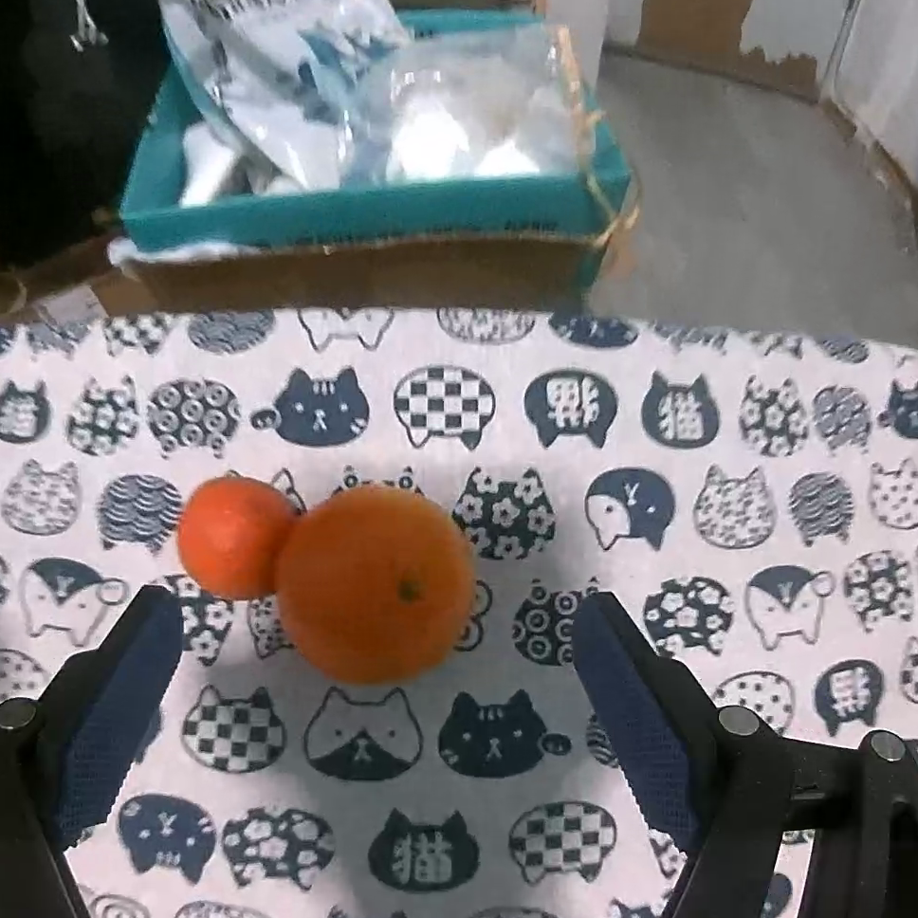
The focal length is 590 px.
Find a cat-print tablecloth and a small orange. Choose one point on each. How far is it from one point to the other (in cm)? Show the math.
Cat-print tablecloth: pixel (493, 827), depth ≈ 17.8 cm
Small orange: pixel (233, 537), depth ≈ 19.2 cm
Difference across the image ≈ 14.2 cm
Depth difference = 19.2 - 17.8 = 1.4 cm
Distance = √(difference across the image² + depth difference²) = √(14.2² + 1.4²) = 14.3 cm
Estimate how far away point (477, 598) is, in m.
0.22
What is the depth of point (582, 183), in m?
0.34
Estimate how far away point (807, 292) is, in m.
0.76
